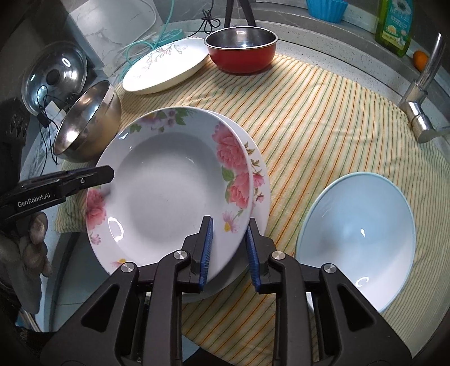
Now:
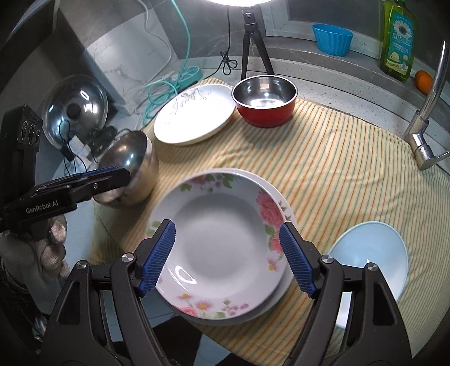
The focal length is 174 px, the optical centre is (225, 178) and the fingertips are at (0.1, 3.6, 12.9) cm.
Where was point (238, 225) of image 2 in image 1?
[191, 171]
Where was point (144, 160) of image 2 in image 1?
[101, 105]
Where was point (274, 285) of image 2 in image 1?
[228, 252]
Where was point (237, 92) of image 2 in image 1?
[212, 40]
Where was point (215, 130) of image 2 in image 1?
[183, 75]
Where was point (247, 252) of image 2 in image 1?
[200, 205]
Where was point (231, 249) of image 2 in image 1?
[181, 202]
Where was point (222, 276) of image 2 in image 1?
[169, 238]
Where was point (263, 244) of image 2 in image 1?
[220, 194]
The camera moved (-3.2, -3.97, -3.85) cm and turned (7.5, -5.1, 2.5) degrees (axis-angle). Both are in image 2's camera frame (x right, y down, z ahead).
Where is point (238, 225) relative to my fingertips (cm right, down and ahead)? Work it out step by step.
Match in image 1: (191, 171)
Lens distortion: small
Without the rotation = (191, 171) rotated by (-7.5, 5.1, -2.5) degrees = (207, 195)
Disparity in x = 207 − 238 = -31 px
Pixels from centre = 207 − 225 = -18 px
Depth = (focal length × move right − pixels from centre × move ahead) / disparity = (174 × (-3.2) − (-18) × (-3.85)) / (-31) = (-556.8 − 69.3) / (-31) = -626.1 / (-31) = 20.2 cm
Right of the camera = (x − centre x) × depth / focal length = (238 − 225) × 20.2 / 174 = 1.5 cm
Down from the camera = (y − centre y) × depth / focal length = (225 − 178) × 20.2 / 174 = 5.5 cm
Offset = (right, down, depth) − fingertips = (1.5, 5.5, 20.2) − (0.1, 3.6, 12.9) = (1.4, 1.9, 7.3) cm
Between the fingers? no
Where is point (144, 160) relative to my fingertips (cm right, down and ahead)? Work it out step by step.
Match in image 1: (101, 105)
Lens distortion: too large to triangulate
Depth ≈ 22.8 cm
Right of the camera ≈ -11.7 cm
Down from the camera ≈ -2.6 cm
Offset = (right, down, depth) − fingertips = (-11.7, -2.6, 22.8) − (0.1, 3.6, 12.9) = (-11.8, -6.2, 9.9) cm
Between the fingers? no
